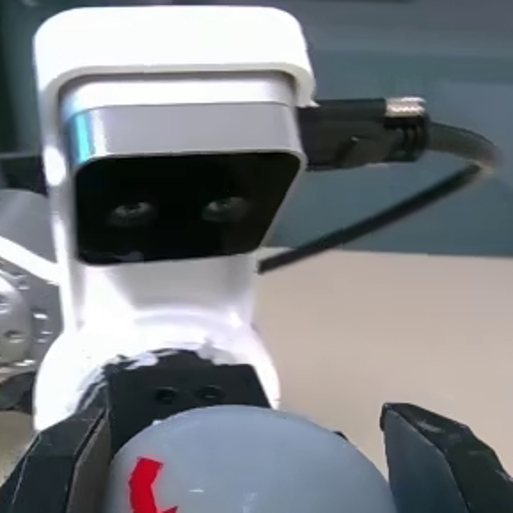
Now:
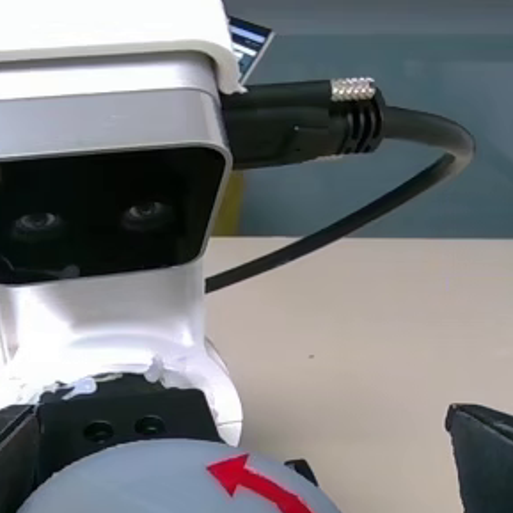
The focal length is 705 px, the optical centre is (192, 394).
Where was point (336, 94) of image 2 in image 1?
[390, 111]
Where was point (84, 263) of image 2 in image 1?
[152, 249]
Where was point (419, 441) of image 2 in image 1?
hidden
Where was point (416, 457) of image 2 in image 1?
hidden
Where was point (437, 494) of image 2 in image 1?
hidden
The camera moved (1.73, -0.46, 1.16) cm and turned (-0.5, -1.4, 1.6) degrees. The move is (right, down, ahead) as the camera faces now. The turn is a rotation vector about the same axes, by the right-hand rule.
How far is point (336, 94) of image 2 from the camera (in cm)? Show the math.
In image 1: (390, 111)
Lens distortion: small
Without the rotation = (390, 111) rotated by (0.5, 1.4, -1.6) degrees = (401, 96)
Disparity in x = 401 - 336 = 65 px
Pixels from centre = 401 - 192 = 209 px
Depth = (focal length * move right - pixels from centre * move ahead) / disparity = (705 * 1.73 - 209 * 1.16) / 65 = (1219.65 - 242.44) / 65 = 977.21 / 65 = 15.0 cm
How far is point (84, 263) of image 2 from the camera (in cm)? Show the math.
In image 1: (152, 249)
Lens distortion: small
Without the rotation = (152, 249) rotated by (0.5, 1.4, -1.6) degrees = (165, 244)
Disparity in x = 165 - 84 = 81 px
Pixels from centre = 165 - 192 = -27 px
Depth = (focal length * move right - pixels from centre * move ahead) / disparity = (705 * 1.73 - (-27) * 1.16) / 81 = (1219.65 - (-31.32)) / 81 = 1250.97 / 81 = 15.4 cm
